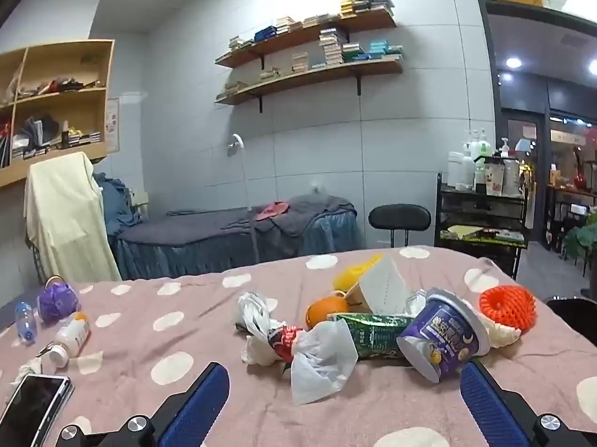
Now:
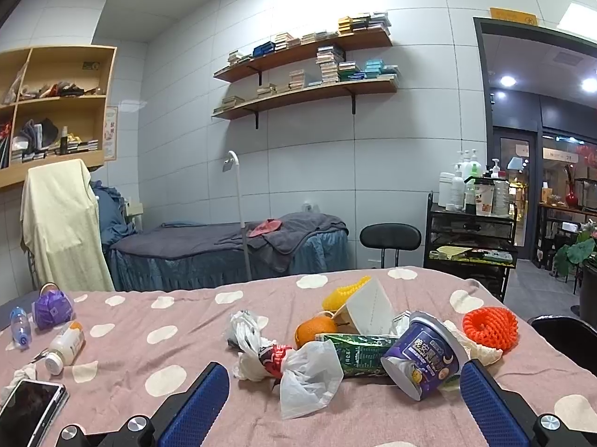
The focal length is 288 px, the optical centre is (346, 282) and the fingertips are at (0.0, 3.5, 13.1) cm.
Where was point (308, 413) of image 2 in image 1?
[322, 397]
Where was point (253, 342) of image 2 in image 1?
[261, 324]
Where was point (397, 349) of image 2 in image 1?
[415, 328]
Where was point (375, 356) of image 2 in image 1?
[390, 336]
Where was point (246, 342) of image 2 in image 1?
[254, 324]
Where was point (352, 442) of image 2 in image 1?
[368, 428]
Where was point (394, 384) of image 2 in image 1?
[411, 366]
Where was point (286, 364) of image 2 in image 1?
[297, 347]
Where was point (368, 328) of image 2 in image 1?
[381, 308]
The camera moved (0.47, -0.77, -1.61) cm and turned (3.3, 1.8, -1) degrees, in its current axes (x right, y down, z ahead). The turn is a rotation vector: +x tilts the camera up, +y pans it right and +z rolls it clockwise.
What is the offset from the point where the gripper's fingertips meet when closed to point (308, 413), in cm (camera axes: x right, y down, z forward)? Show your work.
In image 1: (322, 397)
Lens distortion: small
With the camera's turn undone = (322, 397) rotated by (-3.3, -1.8, 1) degrees = (310, 417)
Parallax in y = 417 − 413 = 4 px, too small to triangulate
Estimated depth ≈ 26.3 cm
Right of the camera ≈ -3.7 cm
Down from the camera ≈ 13.0 cm
Offset = (right, down, depth) − fingertips = (-3.7, 13.0, 26.3) − (0.0, 3.5, 13.1) = (-3.7, 9.5, 13.2) cm
Between the fingers? no
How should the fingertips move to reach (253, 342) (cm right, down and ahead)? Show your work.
In image 1: (261, 324)
Lens distortion: small
With the camera's turn undone = (261, 324) rotated by (-3.3, -1.8, 1) degrees = (249, 340)
Parallax in x = 249 − 253 = -4 px, too small to triangulate
Estimated depth ≈ 31.2 cm
Right of the camera ≈ -10.6 cm
Down from the camera ≈ 6.8 cm
Offset = (right, down, depth) − fingertips = (-10.6, 6.8, 31.2) − (0.0, 3.5, 13.1) = (-10.6, 3.3, 18.1) cm
Between the fingers? no
